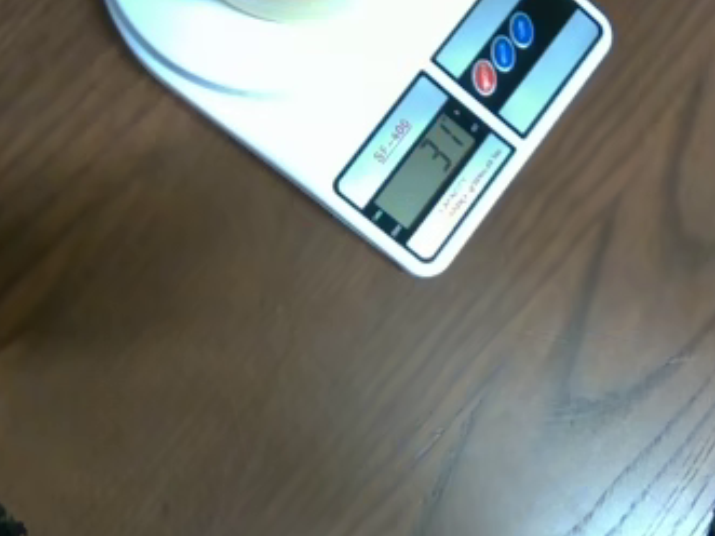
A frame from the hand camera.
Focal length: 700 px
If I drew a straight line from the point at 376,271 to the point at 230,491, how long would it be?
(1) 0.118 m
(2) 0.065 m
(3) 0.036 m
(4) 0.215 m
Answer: 1
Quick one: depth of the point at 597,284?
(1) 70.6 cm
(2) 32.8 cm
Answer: 2
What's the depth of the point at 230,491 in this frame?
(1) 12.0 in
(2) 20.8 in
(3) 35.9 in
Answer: 1
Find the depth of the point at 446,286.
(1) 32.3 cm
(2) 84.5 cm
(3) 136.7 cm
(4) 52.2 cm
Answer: 1
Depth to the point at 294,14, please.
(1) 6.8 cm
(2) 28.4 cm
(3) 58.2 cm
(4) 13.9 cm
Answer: 2
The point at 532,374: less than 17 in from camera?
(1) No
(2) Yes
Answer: 2
